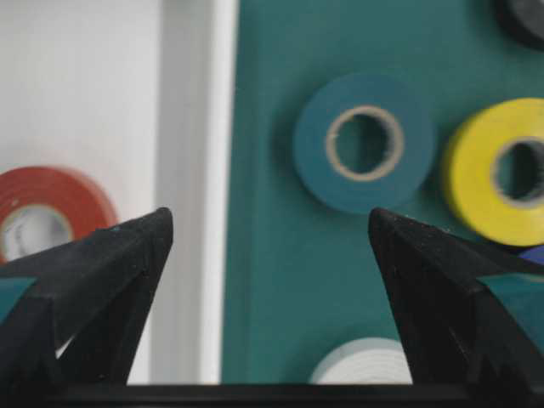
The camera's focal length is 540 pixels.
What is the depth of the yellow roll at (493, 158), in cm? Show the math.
Real size: about 6.8 cm
Opposite edges: (493, 106), (493, 240)
Apparent size = 240 - 106 = 134 px
Depth = focal length * real size / apparent size = 540 * 6.8 / 134 = 27.4 cm
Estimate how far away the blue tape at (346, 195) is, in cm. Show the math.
Real size: about 7.0 cm
Opposite edges: (313, 194), (413, 94)
Apparent size = sqrt((413 - 313)^2 + (194 - 94)^2) = 141 px
Depth = focal length * real size / apparent size = 540 * 7.0 / 141 = 26.8 cm
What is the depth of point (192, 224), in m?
0.29
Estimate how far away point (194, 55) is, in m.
0.29
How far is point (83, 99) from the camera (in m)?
0.29
